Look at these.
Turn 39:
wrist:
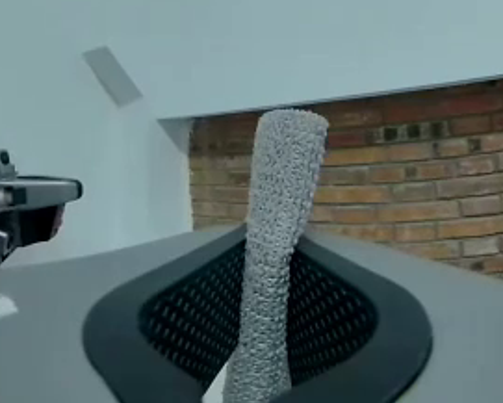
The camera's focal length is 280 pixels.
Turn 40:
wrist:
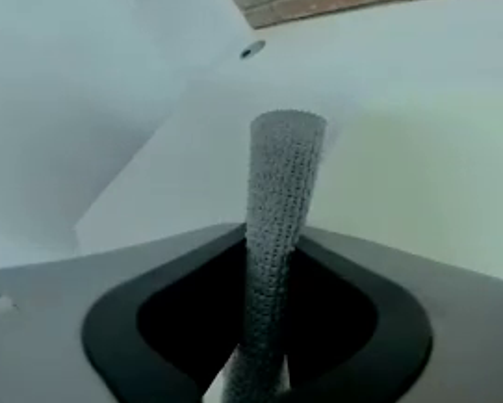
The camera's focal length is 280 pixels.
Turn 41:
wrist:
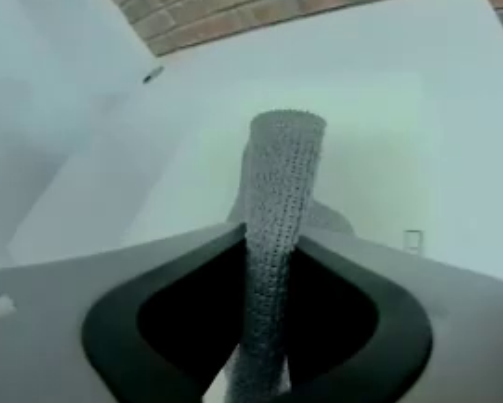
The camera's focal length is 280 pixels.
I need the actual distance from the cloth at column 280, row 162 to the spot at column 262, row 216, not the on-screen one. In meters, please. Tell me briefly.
Around 0.019 m.
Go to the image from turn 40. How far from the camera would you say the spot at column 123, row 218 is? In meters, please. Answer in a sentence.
The spot at column 123, row 218 sits about 0.465 m away.
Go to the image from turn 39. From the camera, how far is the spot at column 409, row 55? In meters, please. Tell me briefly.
Maybe 0.559 m.
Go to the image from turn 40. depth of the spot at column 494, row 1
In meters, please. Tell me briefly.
Approximately 0.226 m.
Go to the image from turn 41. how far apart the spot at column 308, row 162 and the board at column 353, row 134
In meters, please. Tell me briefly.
Close to 0.211 m.
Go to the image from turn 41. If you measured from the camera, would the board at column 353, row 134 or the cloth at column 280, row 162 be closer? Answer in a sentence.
The cloth is nearer the lens.
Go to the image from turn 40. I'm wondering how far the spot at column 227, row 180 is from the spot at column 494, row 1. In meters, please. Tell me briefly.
0.441 m
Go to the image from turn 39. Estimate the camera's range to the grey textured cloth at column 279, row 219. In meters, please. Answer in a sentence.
That's 0.093 m.
